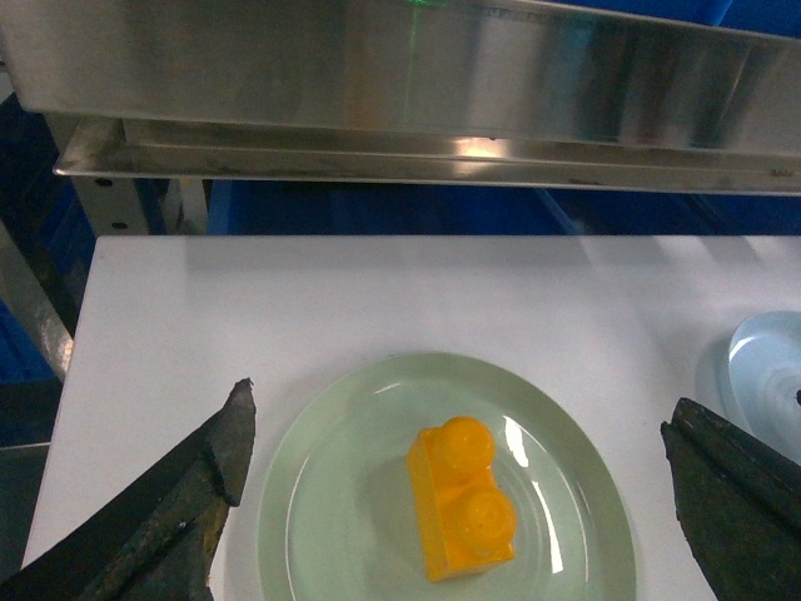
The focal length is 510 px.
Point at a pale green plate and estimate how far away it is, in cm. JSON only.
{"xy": [338, 526], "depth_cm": 24.0}
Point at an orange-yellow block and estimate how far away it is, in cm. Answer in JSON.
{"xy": [466, 516], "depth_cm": 20.3}
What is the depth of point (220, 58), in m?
0.219
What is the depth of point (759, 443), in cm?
8.3
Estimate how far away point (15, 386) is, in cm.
71.5
